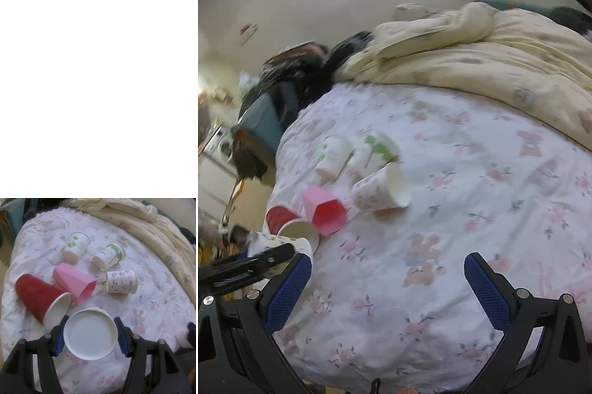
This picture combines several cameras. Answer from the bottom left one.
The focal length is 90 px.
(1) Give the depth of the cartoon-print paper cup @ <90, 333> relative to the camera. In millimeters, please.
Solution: 81 millimeters.
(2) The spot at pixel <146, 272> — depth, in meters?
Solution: 0.315 meters.
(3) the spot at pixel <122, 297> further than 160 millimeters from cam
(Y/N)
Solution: Y.
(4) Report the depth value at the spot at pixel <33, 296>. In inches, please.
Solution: 5.2 inches.
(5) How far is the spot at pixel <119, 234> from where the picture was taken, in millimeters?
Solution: 367 millimeters.
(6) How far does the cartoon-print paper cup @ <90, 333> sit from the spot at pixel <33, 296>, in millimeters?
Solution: 121 millimeters.
